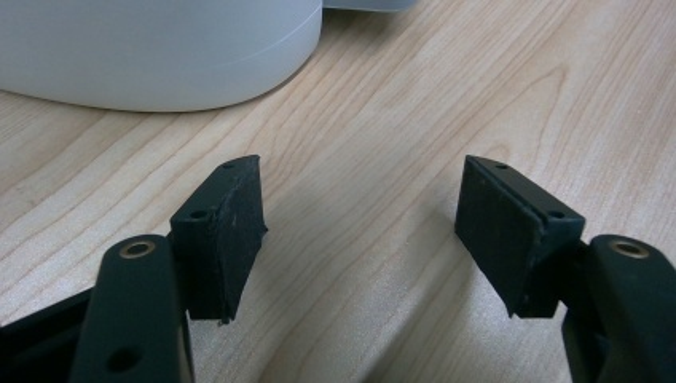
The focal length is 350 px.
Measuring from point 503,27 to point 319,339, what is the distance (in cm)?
14.3

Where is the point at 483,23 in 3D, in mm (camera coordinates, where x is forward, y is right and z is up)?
(148, 63, 72)

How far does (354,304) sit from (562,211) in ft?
0.183

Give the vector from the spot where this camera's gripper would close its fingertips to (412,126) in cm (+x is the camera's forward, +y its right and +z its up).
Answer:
(1.1, 1.6, 2.5)

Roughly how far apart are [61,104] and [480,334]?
15.9cm

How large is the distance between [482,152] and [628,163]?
50 millimetres

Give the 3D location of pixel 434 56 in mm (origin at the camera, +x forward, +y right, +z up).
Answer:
(138, 39, 54)

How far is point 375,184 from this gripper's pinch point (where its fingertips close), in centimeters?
0.5

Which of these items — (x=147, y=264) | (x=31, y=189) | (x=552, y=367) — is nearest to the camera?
(x=147, y=264)

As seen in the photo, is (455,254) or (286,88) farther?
(286,88)

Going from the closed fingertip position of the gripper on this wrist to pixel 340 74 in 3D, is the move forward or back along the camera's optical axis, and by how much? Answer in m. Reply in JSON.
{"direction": "forward", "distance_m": 0.022}

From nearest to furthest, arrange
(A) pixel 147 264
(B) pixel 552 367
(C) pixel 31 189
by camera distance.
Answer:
(A) pixel 147 264 < (B) pixel 552 367 < (C) pixel 31 189

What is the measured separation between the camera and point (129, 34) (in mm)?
93

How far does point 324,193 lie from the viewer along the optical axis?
4.36 inches

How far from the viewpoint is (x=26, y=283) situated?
97 millimetres

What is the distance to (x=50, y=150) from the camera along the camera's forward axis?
0.116 metres

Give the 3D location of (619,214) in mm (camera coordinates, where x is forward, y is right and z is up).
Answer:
(109, 89, -7)

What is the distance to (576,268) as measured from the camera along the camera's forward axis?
0.066m

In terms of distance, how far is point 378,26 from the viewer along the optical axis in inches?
5.73

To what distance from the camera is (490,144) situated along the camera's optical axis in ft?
0.394

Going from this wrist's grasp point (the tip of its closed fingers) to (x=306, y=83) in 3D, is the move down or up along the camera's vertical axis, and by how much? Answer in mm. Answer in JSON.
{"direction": "up", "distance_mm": 43}

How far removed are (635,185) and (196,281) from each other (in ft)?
0.445

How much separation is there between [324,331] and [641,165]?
0.120 meters

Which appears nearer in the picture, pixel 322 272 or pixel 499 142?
pixel 322 272

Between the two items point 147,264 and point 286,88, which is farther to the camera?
point 286,88

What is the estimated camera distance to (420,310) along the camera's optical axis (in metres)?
0.095

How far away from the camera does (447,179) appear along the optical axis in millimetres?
114
